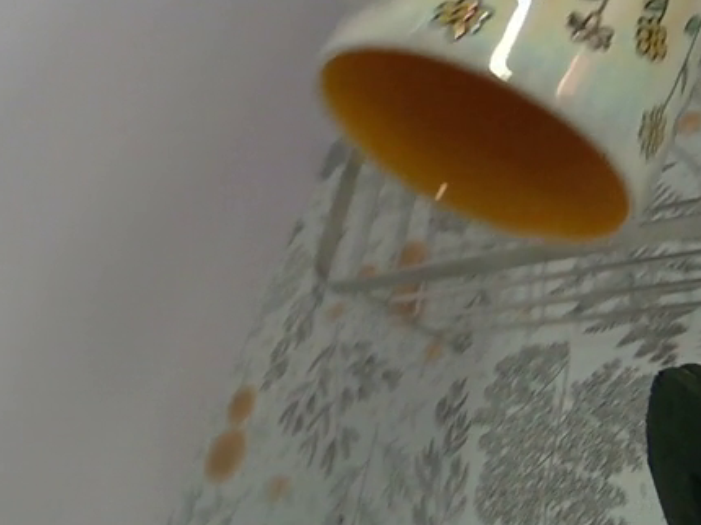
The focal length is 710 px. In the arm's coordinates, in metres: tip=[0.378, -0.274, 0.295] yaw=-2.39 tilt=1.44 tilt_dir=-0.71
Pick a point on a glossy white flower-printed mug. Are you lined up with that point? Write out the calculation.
Glossy white flower-printed mug: at (514, 52)
Spot straight below the gripper: below the image
Gap right in the image ≈ 0.044 m
Gap up in the image ≈ 0.073 m
Image right, in the arm's axes = (cos(yaw), sin(yaw)) = (cos(-2.39), sin(-2.39)) = (-0.731, -0.683)
Image up, in the arm's axes = (-sin(yaw), cos(yaw)) = (0.683, -0.731)
Move = gap right * image right + gap up * image up = 0.044 * (-0.731, -0.683) + 0.073 * (0.683, -0.731) = (0.018, -0.083) m
Goal = tip + move = (0.378, -0.274) + (0.018, -0.083) = (0.396, -0.357) m
Distance to move = sqrt(0.018^2 + (-0.083)^2) = 0.085 m
Lined up (within 0.02 m)? 0.085 >= 0.02, so no
